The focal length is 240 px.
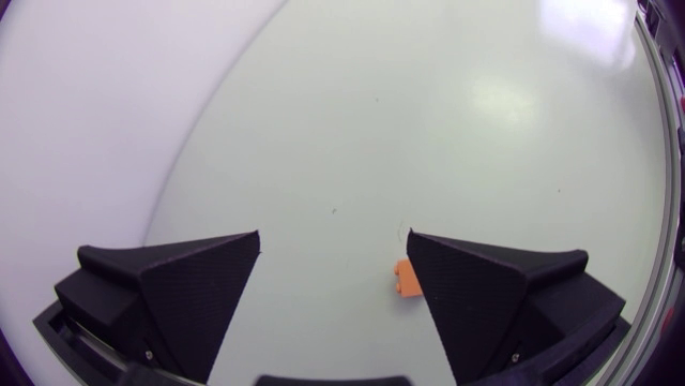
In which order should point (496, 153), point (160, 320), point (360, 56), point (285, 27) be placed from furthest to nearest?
point (285, 27) > point (360, 56) > point (496, 153) > point (160, 320)

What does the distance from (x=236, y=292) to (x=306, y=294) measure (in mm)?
187

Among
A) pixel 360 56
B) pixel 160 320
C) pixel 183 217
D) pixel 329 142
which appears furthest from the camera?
pixel 183 217

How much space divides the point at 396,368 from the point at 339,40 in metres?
0.464

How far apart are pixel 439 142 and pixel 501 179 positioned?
7.6 cm

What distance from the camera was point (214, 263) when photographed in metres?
0.071

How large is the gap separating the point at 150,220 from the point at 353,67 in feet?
2.125

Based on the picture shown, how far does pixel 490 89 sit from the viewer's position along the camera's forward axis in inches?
8.60

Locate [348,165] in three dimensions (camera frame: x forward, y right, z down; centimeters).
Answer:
(27.9, 2.0, -1.0)

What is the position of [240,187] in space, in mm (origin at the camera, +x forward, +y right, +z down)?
(364, -142, 20)

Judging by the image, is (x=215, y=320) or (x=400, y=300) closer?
(x=215, y=320)

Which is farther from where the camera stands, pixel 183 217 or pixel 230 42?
pixel 230 42

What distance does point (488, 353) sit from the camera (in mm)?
44

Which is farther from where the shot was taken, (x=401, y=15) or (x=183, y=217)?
(x=183, y=217)

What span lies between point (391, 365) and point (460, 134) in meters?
0.241

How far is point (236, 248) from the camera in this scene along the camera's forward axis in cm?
8.5

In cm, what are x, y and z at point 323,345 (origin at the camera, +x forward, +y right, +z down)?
(21.5, -0.8, 18.4)

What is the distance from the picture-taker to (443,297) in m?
0.074

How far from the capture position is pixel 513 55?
0.694 feet

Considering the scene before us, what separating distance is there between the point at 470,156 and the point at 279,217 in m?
0.234

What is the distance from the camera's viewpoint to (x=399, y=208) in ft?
0.760

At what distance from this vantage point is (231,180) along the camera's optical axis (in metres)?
0.382

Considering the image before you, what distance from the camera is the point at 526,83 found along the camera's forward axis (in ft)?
0.643
